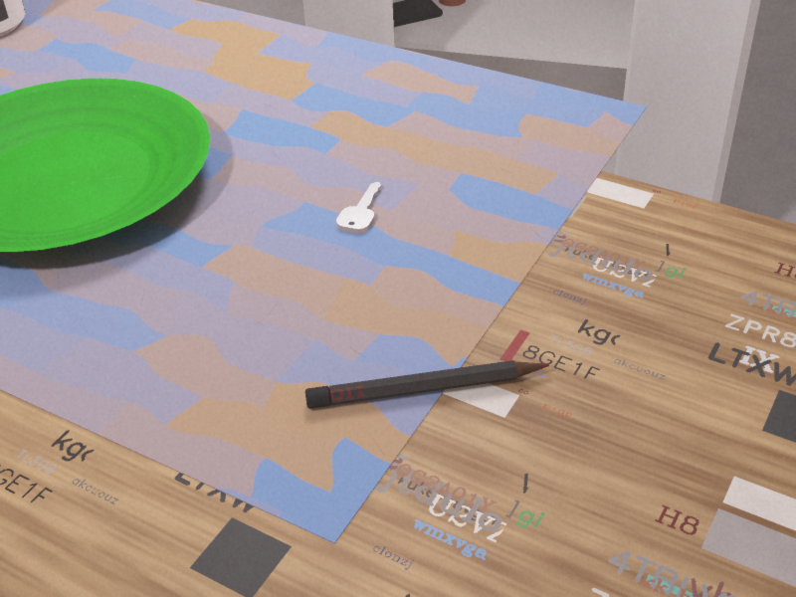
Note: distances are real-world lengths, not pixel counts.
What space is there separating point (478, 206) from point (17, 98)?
326 millimetres

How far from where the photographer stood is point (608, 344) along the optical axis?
0.538 metres

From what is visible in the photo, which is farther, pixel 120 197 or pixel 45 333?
pixel 120 197

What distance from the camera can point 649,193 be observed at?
0.635 metres

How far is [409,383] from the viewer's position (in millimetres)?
510

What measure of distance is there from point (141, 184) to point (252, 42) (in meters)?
0.197

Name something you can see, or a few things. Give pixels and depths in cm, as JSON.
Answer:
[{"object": "key", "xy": [359, 213], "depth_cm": 62.4}]

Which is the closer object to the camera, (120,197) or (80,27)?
(120,197)

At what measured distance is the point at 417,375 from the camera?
513mm

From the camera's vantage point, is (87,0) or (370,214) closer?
(370,214)

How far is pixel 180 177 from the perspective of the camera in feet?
2.084

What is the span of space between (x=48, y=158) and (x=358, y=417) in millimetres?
309

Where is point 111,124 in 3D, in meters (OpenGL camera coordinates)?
(-0.192, 0.116, -0.704)

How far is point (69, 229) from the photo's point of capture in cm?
61.8

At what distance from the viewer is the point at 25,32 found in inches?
32.52

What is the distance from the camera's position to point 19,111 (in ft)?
2.317

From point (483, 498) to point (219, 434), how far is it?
130mm

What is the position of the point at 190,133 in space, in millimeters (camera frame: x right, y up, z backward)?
(-133, 105, -672)
